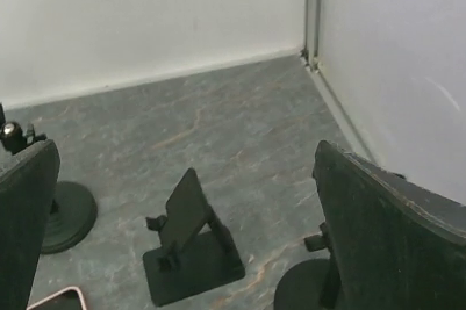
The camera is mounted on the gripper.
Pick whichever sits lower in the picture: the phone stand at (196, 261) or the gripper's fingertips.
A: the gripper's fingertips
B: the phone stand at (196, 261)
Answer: B
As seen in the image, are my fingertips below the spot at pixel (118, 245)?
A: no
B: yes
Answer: A
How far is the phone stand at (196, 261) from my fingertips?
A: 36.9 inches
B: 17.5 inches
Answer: B
